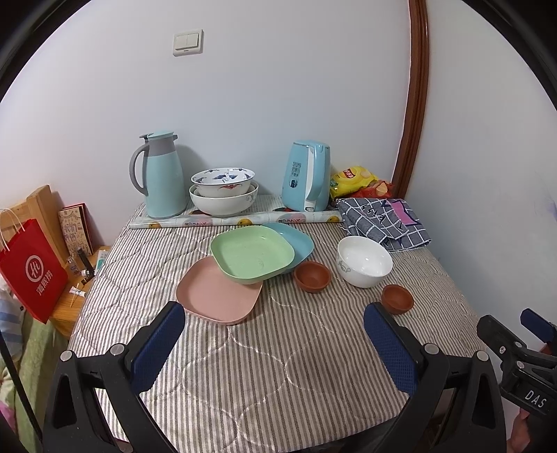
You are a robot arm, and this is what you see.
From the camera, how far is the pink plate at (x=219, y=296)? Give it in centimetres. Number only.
36.3
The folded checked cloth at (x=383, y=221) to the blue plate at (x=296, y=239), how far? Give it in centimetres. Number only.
27.0
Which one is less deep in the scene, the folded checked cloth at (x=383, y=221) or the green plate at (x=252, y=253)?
green plate
